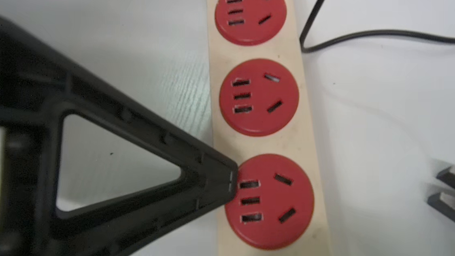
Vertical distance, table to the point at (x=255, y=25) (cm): 3
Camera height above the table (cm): 14
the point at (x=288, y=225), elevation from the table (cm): 3
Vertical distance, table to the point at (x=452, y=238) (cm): 0
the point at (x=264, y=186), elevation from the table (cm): 3
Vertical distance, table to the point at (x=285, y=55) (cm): 3
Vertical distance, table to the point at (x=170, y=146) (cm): 6
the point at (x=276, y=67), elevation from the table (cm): 3
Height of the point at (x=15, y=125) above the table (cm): 9
